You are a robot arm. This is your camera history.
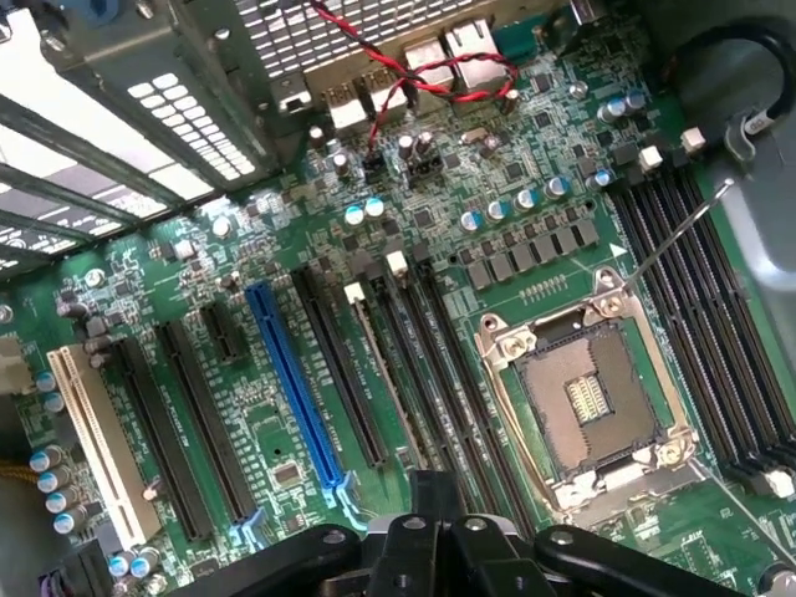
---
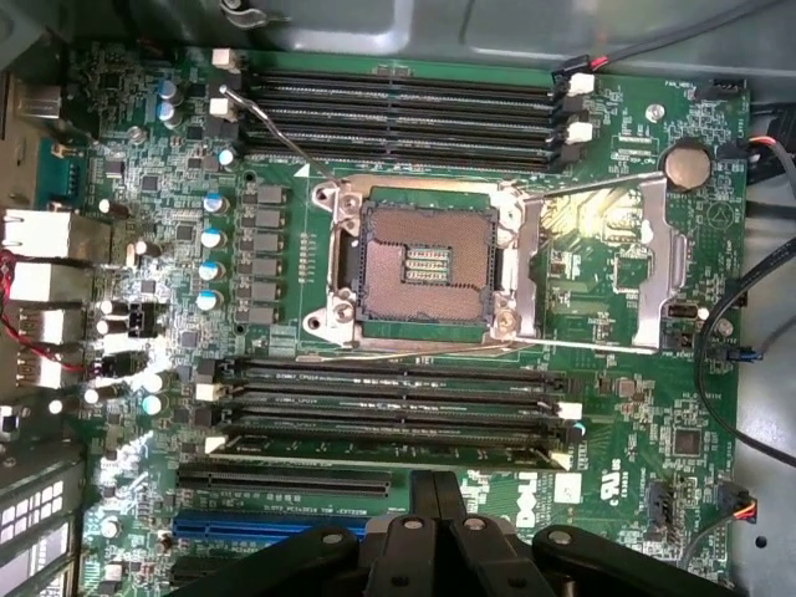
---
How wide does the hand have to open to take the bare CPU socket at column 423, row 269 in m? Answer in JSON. {"value_m": 0.056}
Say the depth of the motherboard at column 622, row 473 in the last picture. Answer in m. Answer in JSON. {"value_m": 0.216}
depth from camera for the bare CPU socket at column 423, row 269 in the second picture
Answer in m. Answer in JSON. {"value_m": 0.216}
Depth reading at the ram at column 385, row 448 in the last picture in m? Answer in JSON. {"value_m": 0.201}
